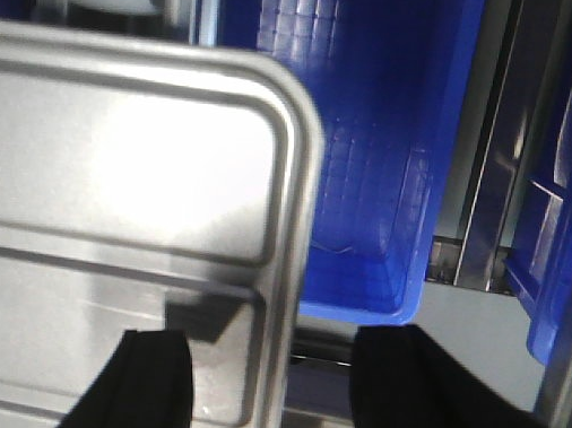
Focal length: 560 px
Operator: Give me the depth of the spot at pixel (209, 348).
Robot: Around 0.127 metres.
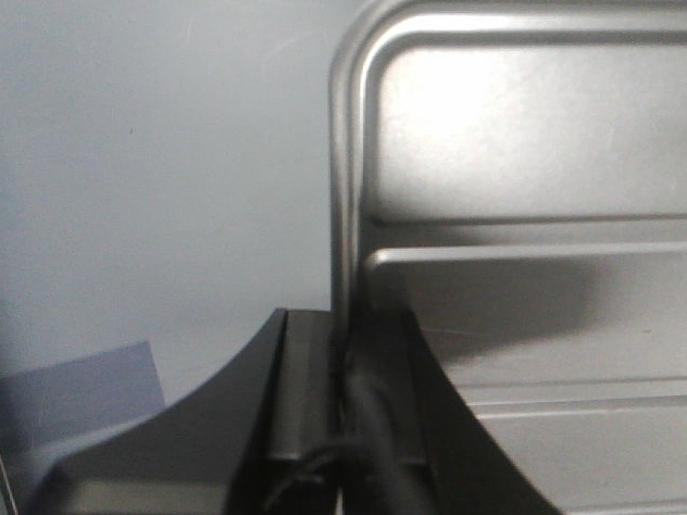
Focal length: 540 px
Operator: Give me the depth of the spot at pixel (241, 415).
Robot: Around 0.075 metres.
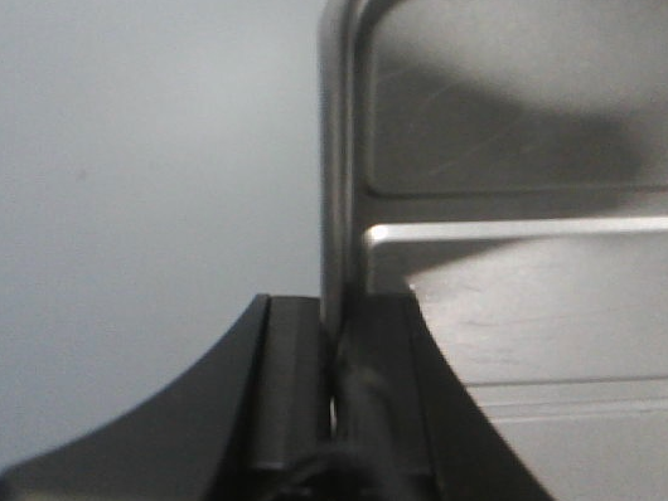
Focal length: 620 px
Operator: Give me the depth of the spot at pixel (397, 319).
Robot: Around 0.107 metres.
